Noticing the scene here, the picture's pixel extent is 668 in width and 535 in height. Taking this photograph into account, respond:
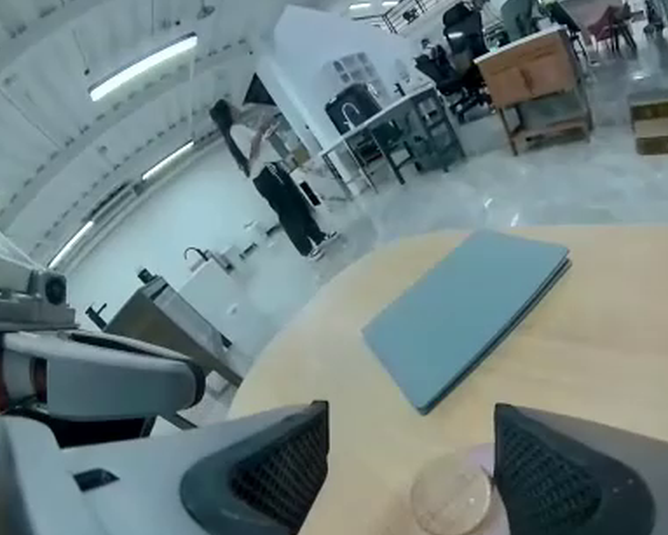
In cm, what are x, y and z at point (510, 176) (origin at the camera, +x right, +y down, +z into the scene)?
(110.1, -60.8, 138.9)

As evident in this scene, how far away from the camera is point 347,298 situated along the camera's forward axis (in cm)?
43.2

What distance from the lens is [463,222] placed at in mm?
1363

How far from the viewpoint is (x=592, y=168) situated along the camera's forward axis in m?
0.90

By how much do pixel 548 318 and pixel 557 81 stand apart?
70.61 inches

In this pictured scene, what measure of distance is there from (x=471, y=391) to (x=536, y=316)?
8.8cm

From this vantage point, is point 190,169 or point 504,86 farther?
point 190,169

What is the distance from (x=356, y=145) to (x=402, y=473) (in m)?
3.54

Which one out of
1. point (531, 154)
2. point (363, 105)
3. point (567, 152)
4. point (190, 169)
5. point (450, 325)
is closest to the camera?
point (450, 325)

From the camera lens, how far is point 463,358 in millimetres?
190

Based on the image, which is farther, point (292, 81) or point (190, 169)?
point (190, 169)

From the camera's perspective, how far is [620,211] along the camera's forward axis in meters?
0.62

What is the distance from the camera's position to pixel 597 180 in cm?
81.9

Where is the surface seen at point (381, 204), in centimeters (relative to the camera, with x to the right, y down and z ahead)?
(47.3, -65.8, 266.6)

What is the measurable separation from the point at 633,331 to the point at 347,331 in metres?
0.32

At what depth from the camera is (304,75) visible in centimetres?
353.3

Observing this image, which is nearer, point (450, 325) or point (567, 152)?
point (450, 325)

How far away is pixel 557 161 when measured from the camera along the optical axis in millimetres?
1151

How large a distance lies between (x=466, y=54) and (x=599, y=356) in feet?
9.56

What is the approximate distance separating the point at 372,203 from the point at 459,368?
2.90m

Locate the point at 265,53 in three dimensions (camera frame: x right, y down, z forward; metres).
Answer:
(-1.105, -2.988, 3.216)

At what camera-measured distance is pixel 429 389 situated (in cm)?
19.0

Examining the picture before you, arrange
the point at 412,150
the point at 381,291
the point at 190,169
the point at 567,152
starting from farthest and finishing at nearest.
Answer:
the point at 190,169 > the point at 412,150 > the point at 567,152 > the point at 381,291
